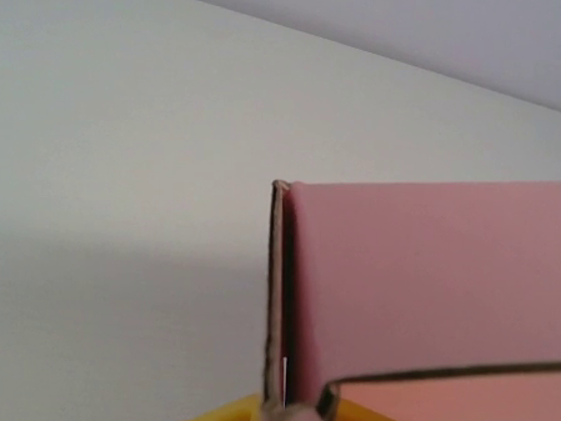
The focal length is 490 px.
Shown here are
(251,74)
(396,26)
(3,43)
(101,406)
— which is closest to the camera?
(101,406)

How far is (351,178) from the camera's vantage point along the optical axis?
14.94 inches

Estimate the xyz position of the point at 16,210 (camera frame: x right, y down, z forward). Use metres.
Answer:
(-0.138, 0.000, 0.258)

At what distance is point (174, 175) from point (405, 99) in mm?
290

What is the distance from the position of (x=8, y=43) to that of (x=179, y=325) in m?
0.251

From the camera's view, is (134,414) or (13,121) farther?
(13,121)

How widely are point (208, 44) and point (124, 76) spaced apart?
0.104m

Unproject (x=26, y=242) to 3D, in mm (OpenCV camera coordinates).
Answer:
(-127, 17, 246)

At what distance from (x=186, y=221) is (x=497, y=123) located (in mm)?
408

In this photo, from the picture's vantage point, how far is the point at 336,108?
44.7 centimetres

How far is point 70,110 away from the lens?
32.6 centimetres

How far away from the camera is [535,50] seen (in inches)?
25.03

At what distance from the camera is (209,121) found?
369 millimetres

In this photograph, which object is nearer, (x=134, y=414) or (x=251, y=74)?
(x=134, y=414)

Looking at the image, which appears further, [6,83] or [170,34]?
[170,34]

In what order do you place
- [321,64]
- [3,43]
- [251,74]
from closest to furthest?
[3,43] → [251,74] → [321,64]

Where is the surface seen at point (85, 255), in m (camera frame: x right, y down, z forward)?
(-0.100, 0.023, 0.253)

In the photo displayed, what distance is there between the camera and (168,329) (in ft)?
0.782

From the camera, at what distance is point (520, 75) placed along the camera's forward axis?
2.169 feet

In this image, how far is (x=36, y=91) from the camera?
1.078 ft

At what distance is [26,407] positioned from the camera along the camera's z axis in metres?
0.193

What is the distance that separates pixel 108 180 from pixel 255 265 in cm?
10.1

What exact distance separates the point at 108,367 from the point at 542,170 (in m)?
0.467
